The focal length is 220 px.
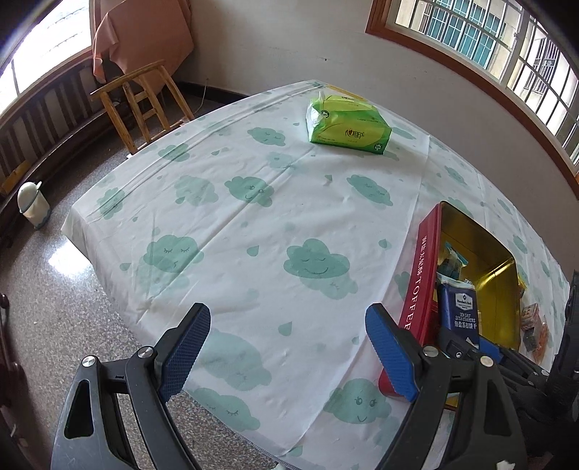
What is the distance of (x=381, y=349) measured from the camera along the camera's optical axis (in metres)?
0.091

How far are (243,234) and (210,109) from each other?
1.826 m

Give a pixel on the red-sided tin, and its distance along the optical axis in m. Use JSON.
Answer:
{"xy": [418, 289], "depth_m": 0.191}

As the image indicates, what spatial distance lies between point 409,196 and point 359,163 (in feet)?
0.304

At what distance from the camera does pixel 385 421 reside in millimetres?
144

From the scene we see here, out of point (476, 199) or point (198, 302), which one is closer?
point (198, 302)

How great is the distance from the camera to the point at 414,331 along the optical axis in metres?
0.159

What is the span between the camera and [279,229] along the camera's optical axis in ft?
0.789

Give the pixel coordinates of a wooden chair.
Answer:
[142,100]

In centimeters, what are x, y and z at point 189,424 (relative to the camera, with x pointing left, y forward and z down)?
(34.9, 54.5, 63.3)

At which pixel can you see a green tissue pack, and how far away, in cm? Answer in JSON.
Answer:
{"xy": [347, 124], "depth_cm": 30.7}

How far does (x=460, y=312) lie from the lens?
15.6 cm

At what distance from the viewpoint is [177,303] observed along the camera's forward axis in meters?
0.185

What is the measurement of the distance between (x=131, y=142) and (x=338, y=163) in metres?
0.845

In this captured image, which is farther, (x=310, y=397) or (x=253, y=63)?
(x=253, y=63)

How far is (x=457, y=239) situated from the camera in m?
0.259

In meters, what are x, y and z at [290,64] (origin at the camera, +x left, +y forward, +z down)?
(-0.015, 1.077, -1.159)

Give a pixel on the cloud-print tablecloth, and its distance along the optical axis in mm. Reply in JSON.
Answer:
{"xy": [253, 217], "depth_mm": 245}

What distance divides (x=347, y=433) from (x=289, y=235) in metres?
0.208

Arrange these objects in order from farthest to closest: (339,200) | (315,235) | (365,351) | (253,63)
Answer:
(253,63) → (339,200) → (315,235) → (365,351)

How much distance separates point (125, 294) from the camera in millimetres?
180

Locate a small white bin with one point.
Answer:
(32, 205)
